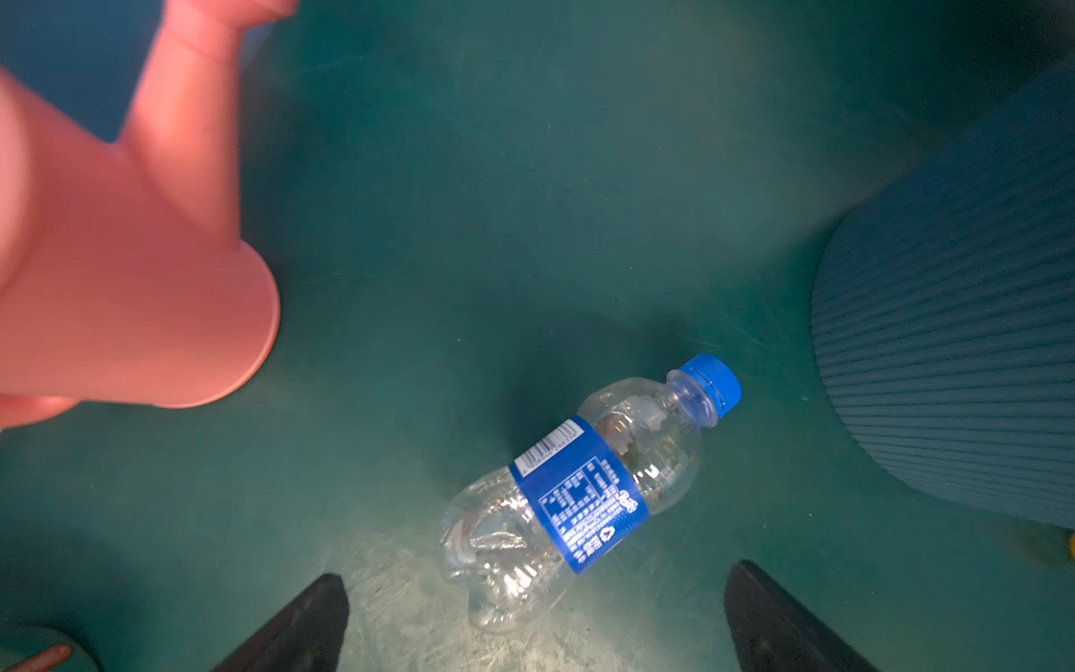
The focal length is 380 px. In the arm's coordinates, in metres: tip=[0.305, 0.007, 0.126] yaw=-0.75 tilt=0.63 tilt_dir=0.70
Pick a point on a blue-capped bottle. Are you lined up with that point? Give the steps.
Blue-capped bottle: pixel (535, 521)
Spot straight below the gripper: (514, 529)
Offset right in the image: about 0.009 m
Offset up in the image: about 0.003 m
Image right, in the arm's axes = (cos(yaw), sin(yaw)) = (cos(-0.75), sin(-0.75)) = (0.732, -0.682)
Image up, in the arm's axes = (-sin(yaw), cos(yaw)) = (0.682, 0.732)
Move = offset right * image right + offset up * image up = 0.009 * (0.732, -0.682) + 0.003 * (0.682, 0.732) = (0.009, -0.004) m
New position = tip + move = (0.305, 0.007) + (0.009, -0.004) = (0.314, 0.003) m
Distance to move = sqrt(0.009^2 + (-0.004)^2) = 0.010 m
Lined up (within 0.02 m)? 0.010 < 0.02, so yes
